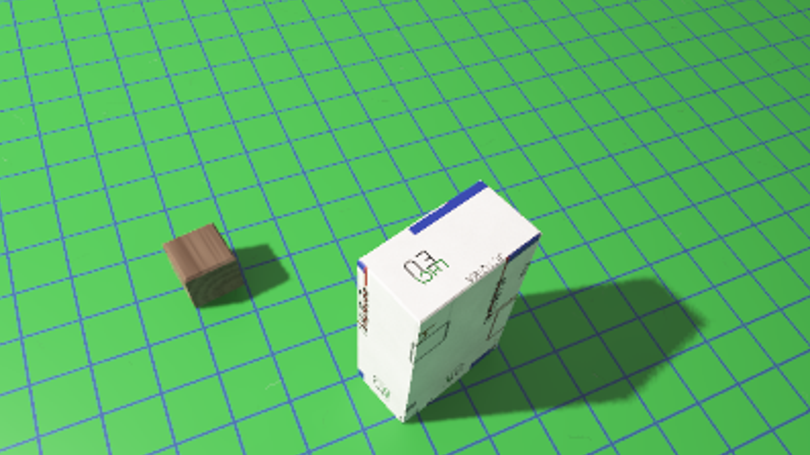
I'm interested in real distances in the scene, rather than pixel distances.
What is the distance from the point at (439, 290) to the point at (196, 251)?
147 mm

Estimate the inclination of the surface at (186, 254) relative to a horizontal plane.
1 degree

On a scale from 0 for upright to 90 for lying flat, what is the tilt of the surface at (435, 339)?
0 degrees

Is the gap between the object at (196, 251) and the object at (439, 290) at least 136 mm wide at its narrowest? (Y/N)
N

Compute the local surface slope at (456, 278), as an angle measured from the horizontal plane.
1 degree

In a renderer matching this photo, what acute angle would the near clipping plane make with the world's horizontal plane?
37 degrees

